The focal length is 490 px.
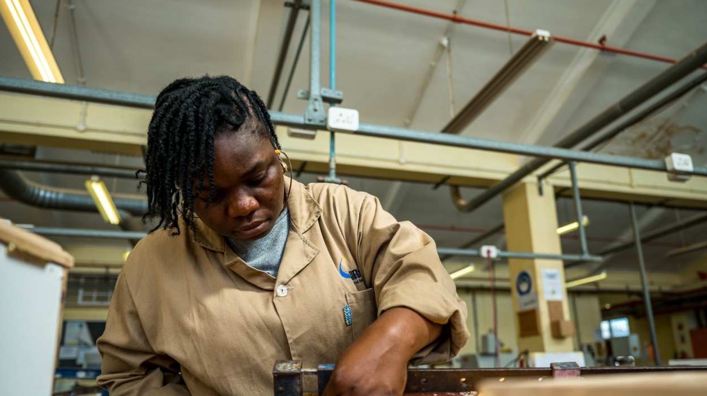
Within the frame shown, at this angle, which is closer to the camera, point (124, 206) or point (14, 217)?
point (124, 206)

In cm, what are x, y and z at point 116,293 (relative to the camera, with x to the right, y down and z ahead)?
(-52, 21, 108)

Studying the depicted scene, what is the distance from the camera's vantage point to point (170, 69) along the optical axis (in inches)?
184

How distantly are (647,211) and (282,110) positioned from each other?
7.77 m

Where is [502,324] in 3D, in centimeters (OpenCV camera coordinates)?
(397, 337, 1298)

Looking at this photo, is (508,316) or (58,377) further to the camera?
(508,316)

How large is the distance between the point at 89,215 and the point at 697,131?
29.7 feet

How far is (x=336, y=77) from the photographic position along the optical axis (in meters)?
4.87

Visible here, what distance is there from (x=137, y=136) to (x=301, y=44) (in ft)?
7.97

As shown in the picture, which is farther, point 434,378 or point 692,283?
point 692,283

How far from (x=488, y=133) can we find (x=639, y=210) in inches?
218

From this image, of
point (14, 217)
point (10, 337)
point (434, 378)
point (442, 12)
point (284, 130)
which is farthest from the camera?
point (14, 217)

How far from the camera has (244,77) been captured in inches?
187

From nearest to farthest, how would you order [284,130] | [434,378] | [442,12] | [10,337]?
[10,337] < [434,378] < [442,12] < [284,130]

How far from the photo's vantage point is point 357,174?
18.8 feet

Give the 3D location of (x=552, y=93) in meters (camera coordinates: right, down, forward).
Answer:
(2.18, -1.14, 5.33)

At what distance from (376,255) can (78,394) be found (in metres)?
1.97

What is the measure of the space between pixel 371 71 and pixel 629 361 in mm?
4042

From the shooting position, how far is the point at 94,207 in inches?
255

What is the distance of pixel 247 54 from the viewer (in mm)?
4554

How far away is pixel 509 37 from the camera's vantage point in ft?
15.1

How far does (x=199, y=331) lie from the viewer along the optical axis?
98 centimetres

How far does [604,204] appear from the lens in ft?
29.3
